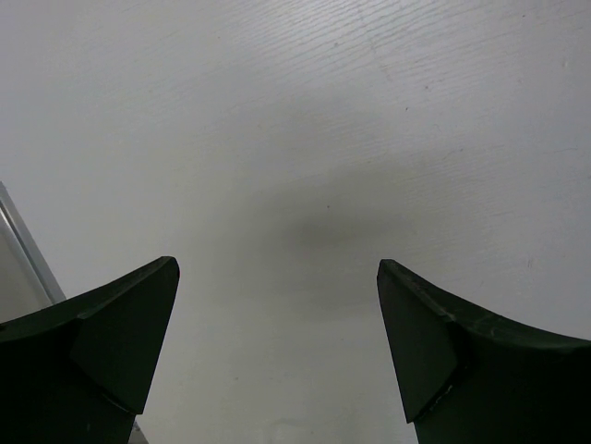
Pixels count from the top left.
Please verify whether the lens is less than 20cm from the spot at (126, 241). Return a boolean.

False

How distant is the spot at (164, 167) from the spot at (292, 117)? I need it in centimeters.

About 12.1cm.

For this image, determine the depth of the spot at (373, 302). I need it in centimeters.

About 33.2cm.

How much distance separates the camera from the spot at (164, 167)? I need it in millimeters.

About 317mm.

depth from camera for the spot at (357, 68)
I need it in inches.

About 10.4in.

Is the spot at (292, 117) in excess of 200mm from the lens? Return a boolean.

True

